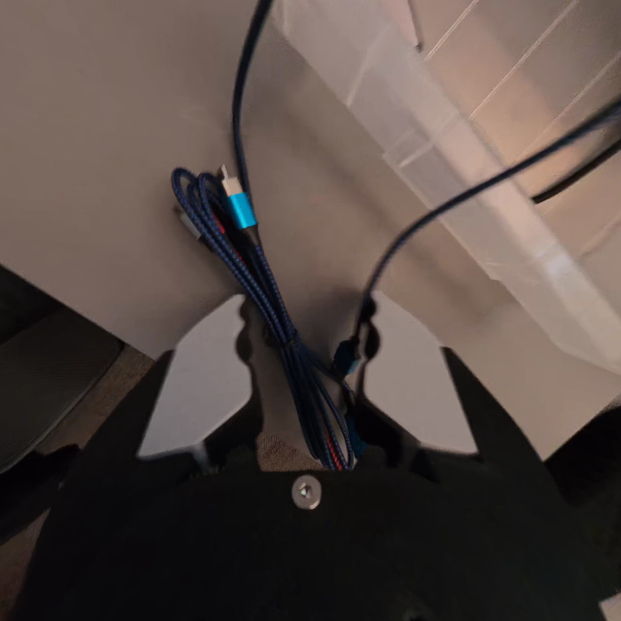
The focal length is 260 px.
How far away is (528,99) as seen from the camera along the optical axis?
0.13m

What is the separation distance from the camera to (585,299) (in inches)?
4.22

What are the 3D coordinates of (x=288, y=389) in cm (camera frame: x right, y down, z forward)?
(-1.4, 4.9, 16.3)

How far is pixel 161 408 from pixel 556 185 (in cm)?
20.9

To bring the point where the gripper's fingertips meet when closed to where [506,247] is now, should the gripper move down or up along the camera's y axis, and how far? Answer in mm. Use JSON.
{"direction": "up", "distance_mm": 18}

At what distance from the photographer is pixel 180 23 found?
0.12m

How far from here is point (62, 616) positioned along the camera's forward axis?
0.04m

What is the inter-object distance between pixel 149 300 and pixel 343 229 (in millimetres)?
113

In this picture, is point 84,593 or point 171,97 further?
point 171,97

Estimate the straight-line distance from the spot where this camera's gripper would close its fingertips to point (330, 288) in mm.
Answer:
15

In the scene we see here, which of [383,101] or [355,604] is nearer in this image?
[355,604]

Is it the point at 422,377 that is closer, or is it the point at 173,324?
the point at 422,377

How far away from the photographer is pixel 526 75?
0.13 meters

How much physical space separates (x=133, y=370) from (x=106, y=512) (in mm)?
1079

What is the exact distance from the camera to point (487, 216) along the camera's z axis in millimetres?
98

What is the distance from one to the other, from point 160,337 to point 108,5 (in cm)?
14.9

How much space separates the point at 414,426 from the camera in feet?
0.22

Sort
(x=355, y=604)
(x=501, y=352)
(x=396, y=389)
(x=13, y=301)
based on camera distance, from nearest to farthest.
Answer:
(x=355, y=604) → (x=396, y=389) → (x=501, y=352) → (x=13, y=301)

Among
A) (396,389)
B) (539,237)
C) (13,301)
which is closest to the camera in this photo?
(396,389)

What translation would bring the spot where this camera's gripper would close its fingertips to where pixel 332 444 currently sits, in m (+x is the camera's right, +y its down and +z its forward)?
(0.015, 0.089, 0.015)

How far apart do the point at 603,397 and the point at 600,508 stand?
9.9cm

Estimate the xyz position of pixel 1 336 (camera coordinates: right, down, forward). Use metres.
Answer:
(-0.320, 0.027, 0.270)

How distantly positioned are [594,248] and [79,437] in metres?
1.39

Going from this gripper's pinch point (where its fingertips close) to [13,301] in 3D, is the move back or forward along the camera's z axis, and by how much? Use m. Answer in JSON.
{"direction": "forward", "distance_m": 0.115}

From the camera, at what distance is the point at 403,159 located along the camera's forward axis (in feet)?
0.34

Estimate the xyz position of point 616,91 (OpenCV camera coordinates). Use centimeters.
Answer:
(15.7, -11.2, 13.4)

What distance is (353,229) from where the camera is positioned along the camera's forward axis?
5.63 inches
